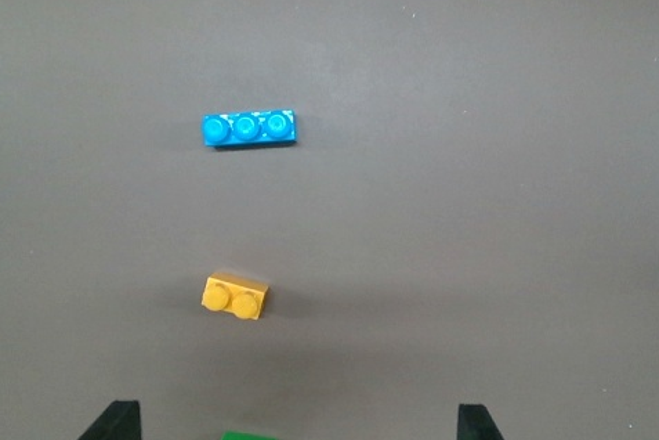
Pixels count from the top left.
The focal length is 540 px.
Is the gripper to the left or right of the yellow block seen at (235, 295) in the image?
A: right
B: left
A
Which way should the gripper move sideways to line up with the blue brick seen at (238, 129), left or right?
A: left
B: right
A
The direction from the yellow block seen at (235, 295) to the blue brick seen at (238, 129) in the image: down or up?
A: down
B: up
B
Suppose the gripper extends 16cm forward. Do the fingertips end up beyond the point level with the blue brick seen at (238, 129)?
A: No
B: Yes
A
